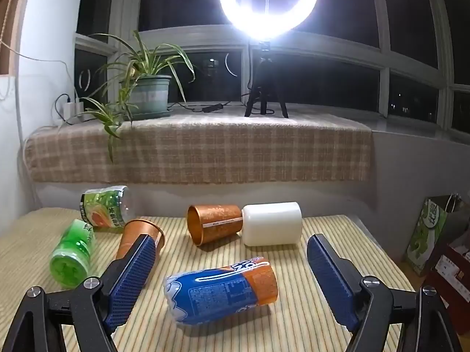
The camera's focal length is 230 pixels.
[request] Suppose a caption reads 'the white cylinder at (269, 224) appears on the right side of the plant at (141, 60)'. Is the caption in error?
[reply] No.
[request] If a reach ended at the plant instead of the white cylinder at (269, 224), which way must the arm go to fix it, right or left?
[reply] Right.
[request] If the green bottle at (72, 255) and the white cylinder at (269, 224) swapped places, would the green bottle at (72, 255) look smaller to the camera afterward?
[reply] Yes.
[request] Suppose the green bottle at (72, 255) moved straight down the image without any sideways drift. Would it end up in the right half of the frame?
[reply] No.
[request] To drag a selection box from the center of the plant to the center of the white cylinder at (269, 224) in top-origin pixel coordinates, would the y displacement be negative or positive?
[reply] Positive.
